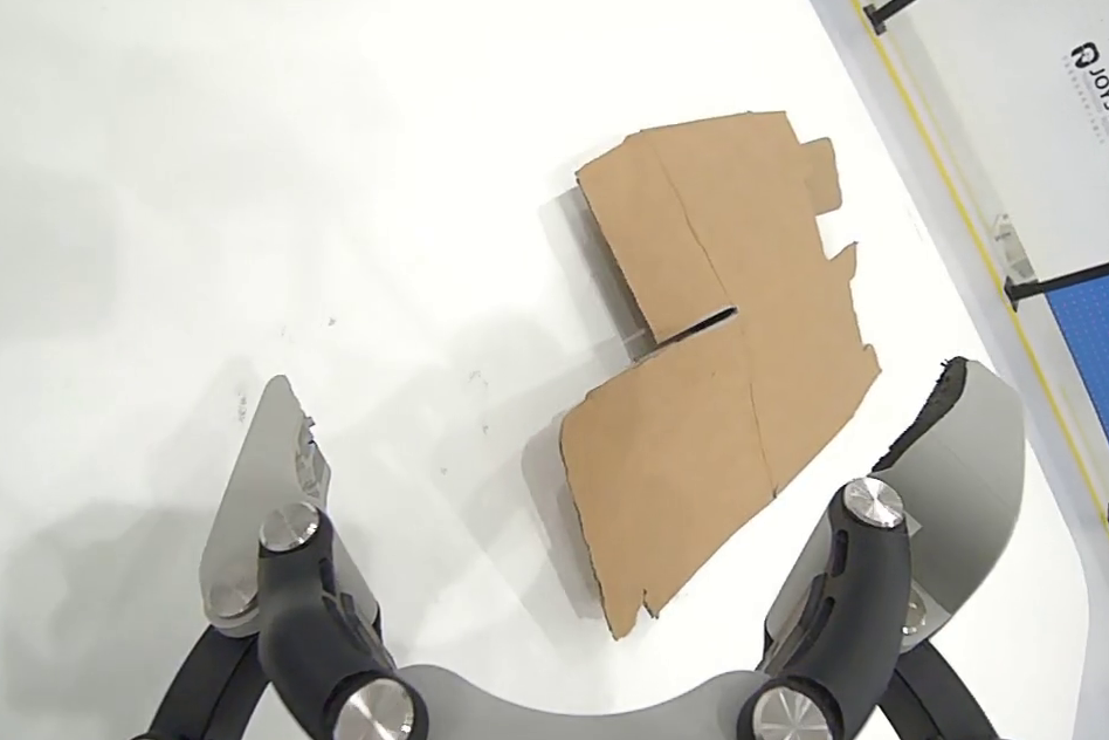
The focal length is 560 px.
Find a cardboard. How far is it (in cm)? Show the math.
Location: (762, 364)
Endpoints: (663, 128), (743, 524)
Size in the image = √((743 − 663)² + (524 − 128)²) = 404 px
Actual size ≈ 16.2 cm
Distance = focal length × actual size / size in the image = 560 × 16.2 / 404 = 22.5 cm
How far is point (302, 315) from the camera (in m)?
0.153
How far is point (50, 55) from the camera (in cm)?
13.3
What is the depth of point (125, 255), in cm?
13.4
